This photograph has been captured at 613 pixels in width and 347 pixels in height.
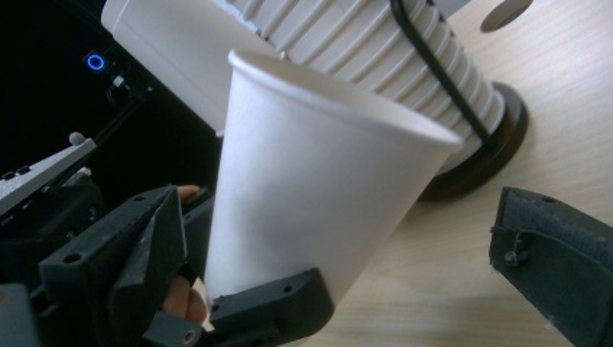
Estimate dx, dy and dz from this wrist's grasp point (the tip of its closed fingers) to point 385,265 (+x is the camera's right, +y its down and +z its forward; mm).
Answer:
(49, 61, 117)

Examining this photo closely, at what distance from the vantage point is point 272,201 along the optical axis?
0.318 feet

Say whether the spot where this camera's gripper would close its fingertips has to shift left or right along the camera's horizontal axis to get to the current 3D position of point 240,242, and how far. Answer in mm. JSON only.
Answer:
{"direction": "left", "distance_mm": 32}

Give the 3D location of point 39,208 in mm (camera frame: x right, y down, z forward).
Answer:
(-115, 15, 135)

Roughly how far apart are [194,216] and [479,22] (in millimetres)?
339

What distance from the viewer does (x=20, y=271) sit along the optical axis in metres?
0.119

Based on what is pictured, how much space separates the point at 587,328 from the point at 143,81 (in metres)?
1.587

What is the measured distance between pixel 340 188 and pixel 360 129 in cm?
1.9

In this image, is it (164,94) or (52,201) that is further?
(164,94)

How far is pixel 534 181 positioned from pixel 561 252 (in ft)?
0.459

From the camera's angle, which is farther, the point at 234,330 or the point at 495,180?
the point at 495,180

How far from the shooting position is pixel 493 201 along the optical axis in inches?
7.51

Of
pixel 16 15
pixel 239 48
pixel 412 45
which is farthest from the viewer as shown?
pixel 16 15

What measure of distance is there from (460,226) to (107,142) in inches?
55.86

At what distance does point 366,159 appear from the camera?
0.085 m

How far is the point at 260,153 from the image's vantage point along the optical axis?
0.308 feet

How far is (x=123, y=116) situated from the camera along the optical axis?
1.322 m

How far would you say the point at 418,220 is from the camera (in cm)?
23.0

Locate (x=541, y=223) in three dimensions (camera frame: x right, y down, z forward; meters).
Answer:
(0.051, 0.011, 0.068)

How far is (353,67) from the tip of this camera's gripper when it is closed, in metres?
0.094

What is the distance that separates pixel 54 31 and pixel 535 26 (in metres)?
1.580

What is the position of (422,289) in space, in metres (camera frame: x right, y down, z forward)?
(0.072, 0.072, 0.193)

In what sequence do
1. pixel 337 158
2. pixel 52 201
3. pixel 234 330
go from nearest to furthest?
1. pixel 337 158
2. pixel 234 330
3. pixel 52 201

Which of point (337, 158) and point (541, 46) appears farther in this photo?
point (541, 46)

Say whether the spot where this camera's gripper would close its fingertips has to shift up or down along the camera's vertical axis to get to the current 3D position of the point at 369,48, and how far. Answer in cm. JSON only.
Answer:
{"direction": "up", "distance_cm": 7.4}

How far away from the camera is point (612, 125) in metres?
0.163

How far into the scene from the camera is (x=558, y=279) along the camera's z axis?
0.064 meters
